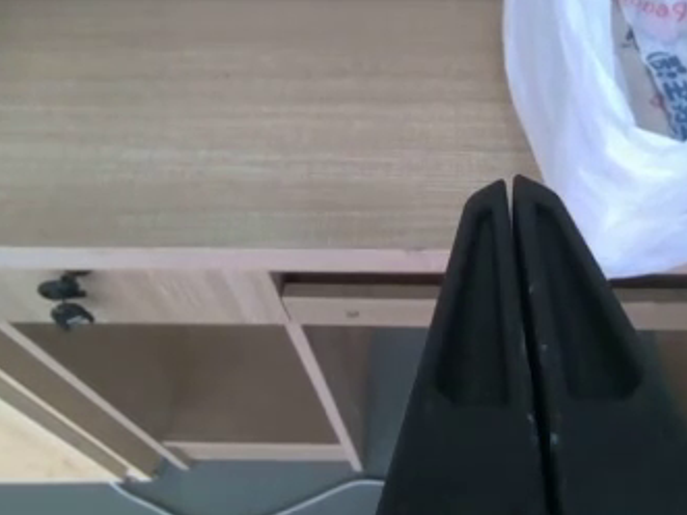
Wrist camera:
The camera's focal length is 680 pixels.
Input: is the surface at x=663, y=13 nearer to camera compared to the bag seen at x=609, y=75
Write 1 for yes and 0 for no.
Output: 0
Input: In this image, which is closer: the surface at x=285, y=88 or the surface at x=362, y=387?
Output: surface at x=285, y=88
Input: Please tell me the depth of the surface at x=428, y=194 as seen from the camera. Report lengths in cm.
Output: 48.1
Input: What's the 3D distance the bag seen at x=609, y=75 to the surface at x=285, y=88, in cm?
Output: 27.1
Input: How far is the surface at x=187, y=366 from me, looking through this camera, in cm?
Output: 107.9
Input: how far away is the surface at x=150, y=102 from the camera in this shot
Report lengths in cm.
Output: 55.6
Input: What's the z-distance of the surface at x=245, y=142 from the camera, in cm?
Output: 52.3
